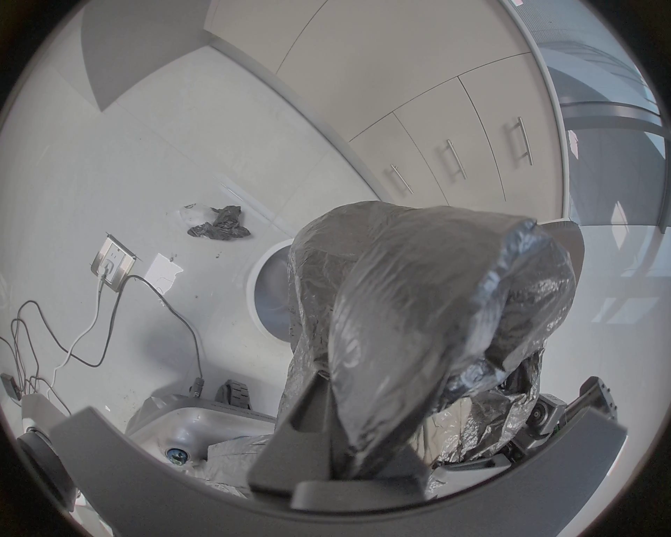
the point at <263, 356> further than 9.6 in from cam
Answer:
Yes
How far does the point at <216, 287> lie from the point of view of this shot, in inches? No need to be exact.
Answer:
18 in
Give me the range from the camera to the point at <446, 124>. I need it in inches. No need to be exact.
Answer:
15 in
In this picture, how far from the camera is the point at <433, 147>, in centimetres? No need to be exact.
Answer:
47 cm
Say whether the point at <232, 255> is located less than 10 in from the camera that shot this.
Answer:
No
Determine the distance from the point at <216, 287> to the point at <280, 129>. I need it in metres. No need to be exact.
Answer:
0.61 m
